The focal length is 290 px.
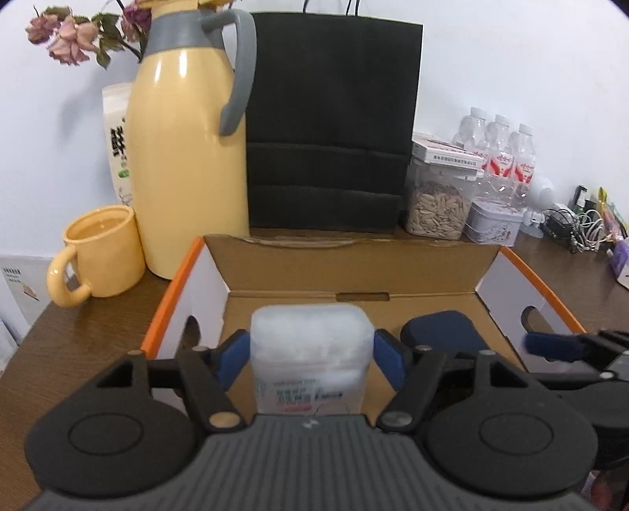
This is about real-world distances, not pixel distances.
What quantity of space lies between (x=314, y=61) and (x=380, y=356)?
375mm

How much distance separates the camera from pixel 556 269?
39.9cm

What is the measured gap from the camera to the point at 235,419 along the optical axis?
2.37 inches

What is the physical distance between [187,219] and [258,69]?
0.760ft

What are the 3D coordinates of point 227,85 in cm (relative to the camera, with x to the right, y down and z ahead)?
(-8.3, -17.2, 24.1)

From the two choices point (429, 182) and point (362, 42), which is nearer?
point (362, 42)

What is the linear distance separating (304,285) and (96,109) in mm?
556

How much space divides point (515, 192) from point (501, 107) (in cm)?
17.7

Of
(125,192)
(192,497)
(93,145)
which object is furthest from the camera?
(93,145)

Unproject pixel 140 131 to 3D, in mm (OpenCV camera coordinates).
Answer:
(-167, -128, 231)

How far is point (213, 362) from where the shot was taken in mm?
104

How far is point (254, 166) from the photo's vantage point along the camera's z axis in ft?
1.314

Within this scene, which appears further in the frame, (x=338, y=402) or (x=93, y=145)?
(x=93, y=145)

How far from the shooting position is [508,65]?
387 mm

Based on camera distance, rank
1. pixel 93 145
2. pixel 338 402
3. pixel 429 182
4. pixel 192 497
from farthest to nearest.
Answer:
pixel 93 145 > pixel 429 182 > pixel 338 402 > pixel 192 497

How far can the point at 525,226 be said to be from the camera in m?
0.527

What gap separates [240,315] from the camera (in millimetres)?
275

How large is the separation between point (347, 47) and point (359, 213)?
246 mm

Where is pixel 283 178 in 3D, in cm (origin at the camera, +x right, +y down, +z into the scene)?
(-4.2, -12.1, 41.1)

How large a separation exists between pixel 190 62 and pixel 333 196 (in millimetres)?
272

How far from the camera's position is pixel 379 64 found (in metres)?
0.323

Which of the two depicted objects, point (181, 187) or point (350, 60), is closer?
point (181, 187)

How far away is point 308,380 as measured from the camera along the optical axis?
0.410ft
